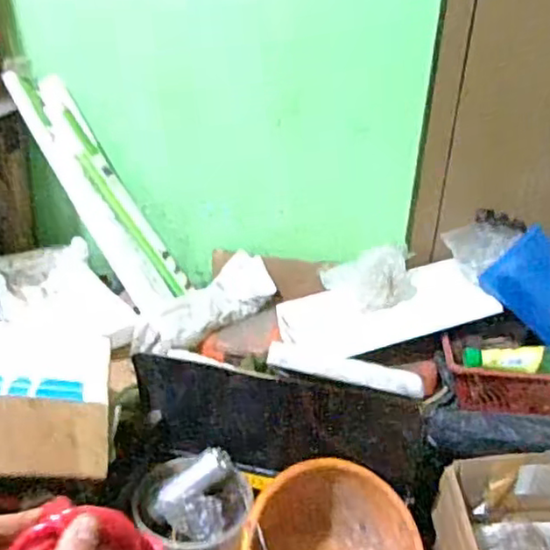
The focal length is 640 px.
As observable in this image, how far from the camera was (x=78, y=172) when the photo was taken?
1072mm

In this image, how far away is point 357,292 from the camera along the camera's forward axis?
40.45 inches

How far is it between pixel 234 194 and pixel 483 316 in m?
0.462

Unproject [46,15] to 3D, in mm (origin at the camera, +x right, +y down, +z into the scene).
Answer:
(-354, -400, 1033)

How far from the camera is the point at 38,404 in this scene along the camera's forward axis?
761 millimetres

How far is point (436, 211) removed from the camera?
112.4 centimetres

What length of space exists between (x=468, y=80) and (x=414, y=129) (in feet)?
0.363

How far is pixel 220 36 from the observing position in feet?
3.188

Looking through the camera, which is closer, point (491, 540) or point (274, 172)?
point (491, 540)

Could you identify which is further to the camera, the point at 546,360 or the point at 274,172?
the point at 274,172

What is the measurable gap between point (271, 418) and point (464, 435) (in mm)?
302

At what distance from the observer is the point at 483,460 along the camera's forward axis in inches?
35.94

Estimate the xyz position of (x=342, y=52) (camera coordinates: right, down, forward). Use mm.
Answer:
(101, -326, 979)

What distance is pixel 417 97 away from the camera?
40.36 inches

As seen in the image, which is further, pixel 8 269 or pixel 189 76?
pixel 8 269

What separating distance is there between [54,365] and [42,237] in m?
0.499

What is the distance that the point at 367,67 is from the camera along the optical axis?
3.237 ft

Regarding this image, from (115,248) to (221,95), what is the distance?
31.1cm

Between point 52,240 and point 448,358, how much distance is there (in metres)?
0.767

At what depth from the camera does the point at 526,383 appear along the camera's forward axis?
957 mm

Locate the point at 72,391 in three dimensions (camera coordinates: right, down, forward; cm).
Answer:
(-25.4, 14.6, 79.1)
